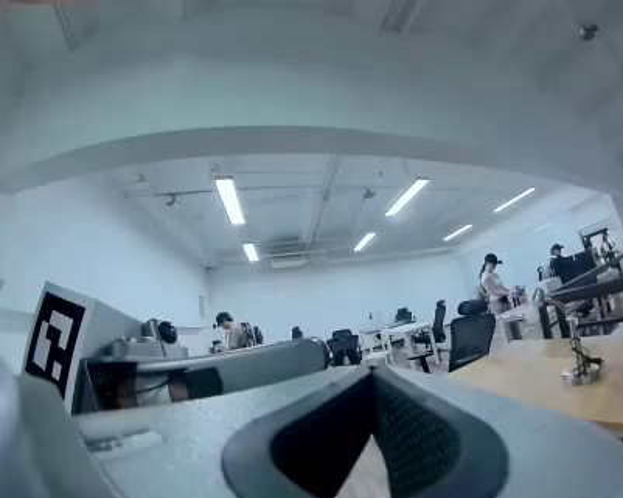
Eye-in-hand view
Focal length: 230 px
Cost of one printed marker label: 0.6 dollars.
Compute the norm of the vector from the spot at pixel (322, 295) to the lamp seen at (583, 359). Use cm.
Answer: About 557 cm apart.
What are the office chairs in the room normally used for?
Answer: Office chairs are normally used for sitting on while working at a desk.
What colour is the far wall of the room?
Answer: The far wall is white.
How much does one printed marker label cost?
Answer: One printed marker label costs 0.6 dollars.
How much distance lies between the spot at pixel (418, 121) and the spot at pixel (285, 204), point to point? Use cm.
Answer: Roughly 330 cm.
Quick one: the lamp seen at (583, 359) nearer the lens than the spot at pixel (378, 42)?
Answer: Yes
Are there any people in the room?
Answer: Yes, there are people in the room.
